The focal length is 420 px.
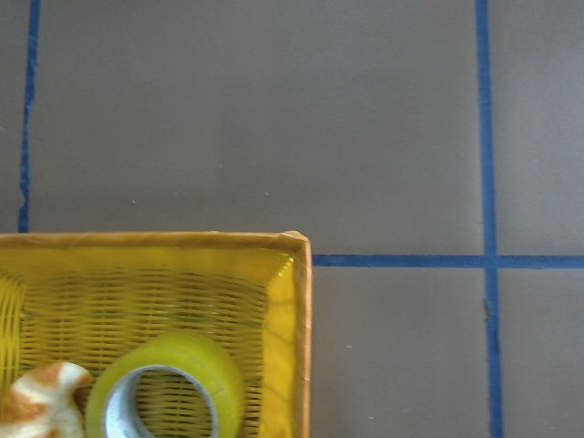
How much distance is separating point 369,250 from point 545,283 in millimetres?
140

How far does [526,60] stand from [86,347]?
0.438 metres

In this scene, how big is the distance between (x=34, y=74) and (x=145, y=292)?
0.231 meters

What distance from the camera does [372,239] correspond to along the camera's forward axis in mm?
349

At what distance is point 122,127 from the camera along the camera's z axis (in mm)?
378

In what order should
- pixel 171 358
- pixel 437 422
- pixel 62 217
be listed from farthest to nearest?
pixel 62 217 → pixel 437 422 → pixel 171 358

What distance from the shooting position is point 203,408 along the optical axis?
34.6 cm

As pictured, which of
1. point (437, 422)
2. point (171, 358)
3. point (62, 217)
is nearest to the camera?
point (171, 358)

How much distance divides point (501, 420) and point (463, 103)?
0.838 ft

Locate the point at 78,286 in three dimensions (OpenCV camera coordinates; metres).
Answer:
(-0.182, 0.058, 0.359)

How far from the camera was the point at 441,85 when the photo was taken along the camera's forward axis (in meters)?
0.353

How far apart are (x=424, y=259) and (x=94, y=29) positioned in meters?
0.359

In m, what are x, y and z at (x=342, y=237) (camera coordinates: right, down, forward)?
(0.041, 0.017, 0.352)

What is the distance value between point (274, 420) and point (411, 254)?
0.168 metres

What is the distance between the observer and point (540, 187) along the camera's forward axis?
0.339 m

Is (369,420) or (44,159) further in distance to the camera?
(44,159)

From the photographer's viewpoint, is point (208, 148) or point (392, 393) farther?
point (208, 148)

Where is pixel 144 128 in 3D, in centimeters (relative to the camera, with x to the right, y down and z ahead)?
(-13.2, -8.0, 37.6)

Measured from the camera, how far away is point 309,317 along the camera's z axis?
28.8 centimetres

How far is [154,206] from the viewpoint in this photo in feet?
1.212

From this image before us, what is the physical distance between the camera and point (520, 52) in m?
0.349

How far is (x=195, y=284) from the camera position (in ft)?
1.152
